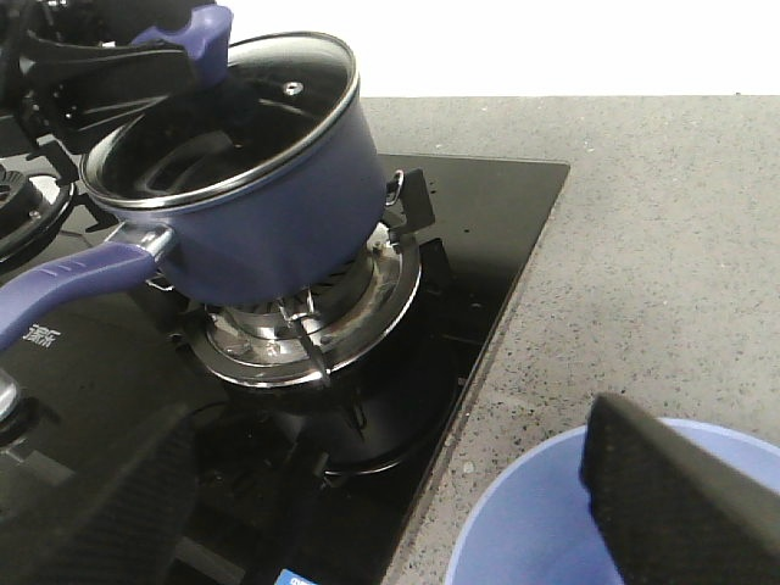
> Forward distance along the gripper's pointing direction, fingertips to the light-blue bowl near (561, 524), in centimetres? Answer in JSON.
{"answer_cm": 9.9}
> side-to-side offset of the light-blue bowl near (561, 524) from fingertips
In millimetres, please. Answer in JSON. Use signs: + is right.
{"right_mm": 70}
